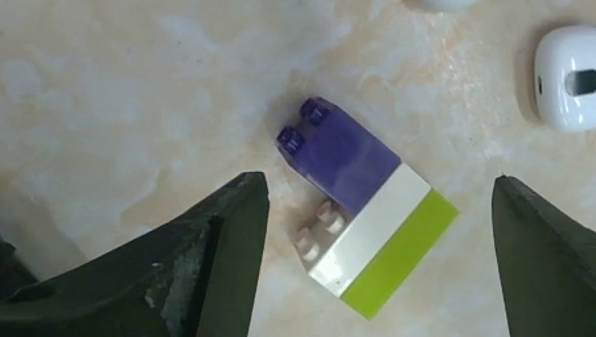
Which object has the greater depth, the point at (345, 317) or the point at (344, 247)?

That's the point at (345, 317).

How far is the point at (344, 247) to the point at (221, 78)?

It's about 9.1 cm.

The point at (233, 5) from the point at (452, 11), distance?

Approximately 9.9 cm.

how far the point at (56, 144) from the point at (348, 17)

The distance is about 13.6 cm.

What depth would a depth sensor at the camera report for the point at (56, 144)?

I'd estimate 25.2 cm.

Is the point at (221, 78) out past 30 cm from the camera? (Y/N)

N

